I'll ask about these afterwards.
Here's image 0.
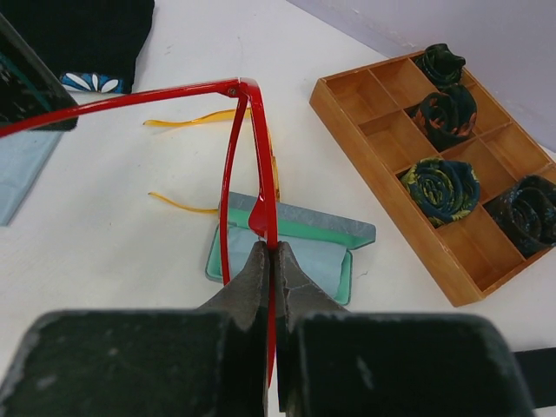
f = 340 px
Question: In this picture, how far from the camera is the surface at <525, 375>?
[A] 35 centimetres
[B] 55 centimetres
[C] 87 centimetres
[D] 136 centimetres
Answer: [A]

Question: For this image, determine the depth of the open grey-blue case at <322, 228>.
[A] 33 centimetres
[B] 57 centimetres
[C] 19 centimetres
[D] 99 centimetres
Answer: [A]

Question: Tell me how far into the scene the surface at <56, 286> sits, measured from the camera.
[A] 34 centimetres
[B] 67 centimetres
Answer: [A]

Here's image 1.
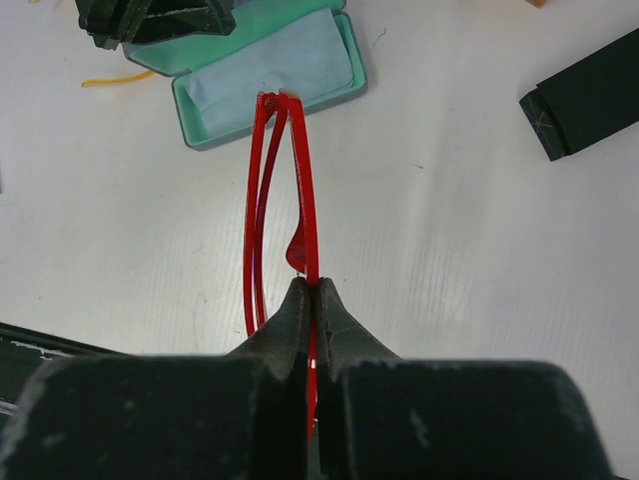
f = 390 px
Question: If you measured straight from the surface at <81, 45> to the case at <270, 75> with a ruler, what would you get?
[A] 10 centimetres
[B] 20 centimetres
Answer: [B]

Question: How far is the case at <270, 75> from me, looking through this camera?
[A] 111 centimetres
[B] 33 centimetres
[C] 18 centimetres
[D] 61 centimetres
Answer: [B]

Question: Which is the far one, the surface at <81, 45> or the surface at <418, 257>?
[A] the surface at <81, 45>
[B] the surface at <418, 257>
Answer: [A]

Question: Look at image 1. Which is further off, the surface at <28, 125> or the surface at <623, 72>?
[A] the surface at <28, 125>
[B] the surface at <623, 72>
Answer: [A]

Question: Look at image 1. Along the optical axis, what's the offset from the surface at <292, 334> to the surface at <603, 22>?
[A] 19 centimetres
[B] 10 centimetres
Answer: [A]

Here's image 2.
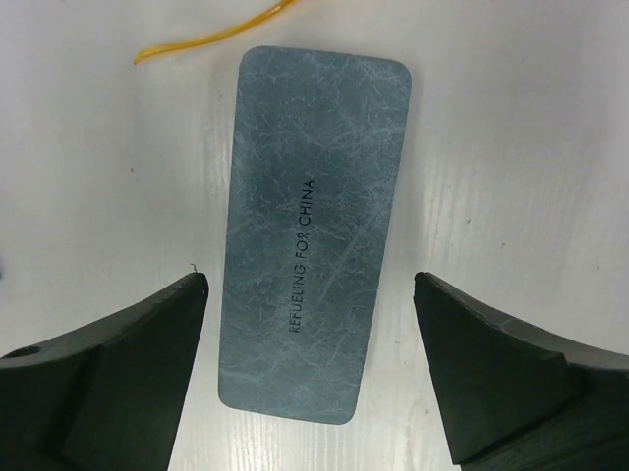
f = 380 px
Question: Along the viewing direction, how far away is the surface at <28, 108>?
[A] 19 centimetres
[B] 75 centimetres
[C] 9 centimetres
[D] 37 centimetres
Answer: [A]

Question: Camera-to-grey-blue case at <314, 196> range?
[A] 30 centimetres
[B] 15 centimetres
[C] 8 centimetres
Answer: [B]

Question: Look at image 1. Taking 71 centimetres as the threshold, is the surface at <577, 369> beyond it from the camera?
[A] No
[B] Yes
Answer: [A]

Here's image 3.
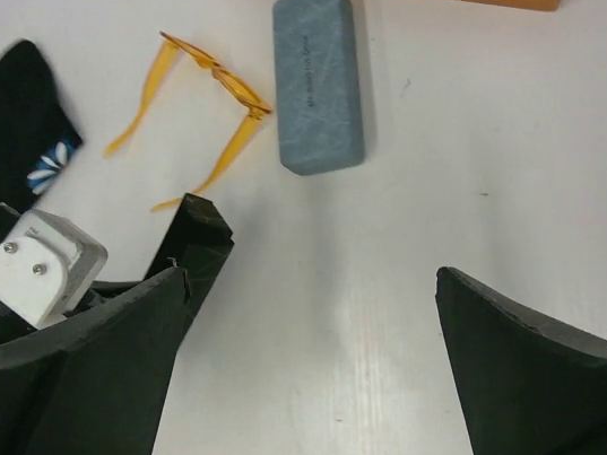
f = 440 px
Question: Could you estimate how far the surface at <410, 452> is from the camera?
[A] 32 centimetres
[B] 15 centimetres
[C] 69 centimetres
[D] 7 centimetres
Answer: [A]

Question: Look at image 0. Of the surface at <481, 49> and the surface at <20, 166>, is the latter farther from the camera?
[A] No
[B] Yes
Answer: [A]

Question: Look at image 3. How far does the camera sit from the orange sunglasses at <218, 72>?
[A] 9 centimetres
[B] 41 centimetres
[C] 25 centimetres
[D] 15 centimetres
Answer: [B]

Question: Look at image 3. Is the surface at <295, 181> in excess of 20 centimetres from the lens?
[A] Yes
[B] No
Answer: [A]

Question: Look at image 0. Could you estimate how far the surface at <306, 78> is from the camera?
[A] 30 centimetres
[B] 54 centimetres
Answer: [B]

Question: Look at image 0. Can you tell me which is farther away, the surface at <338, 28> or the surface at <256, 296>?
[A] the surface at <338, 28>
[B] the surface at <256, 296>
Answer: [A]

